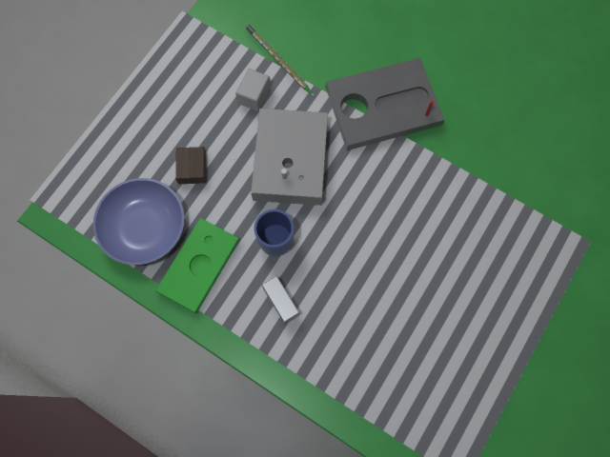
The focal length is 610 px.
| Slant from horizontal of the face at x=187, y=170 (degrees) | 0 |
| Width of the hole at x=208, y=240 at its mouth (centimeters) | 1 |
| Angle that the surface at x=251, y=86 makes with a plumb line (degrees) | 90 |
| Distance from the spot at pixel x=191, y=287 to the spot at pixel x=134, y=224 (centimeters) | 11 |
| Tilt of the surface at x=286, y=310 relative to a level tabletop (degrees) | 0 |
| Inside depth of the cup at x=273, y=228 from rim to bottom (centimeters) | 5 |
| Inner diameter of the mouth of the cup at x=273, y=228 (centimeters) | 4 |
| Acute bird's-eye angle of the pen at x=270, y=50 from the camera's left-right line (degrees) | 49 |
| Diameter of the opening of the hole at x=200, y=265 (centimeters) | 3 |
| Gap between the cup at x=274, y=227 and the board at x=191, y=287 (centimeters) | 2 |
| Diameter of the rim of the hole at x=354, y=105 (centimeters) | 4 |
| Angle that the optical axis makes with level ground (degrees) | 74 |
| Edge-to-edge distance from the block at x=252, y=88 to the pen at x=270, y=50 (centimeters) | 3 |
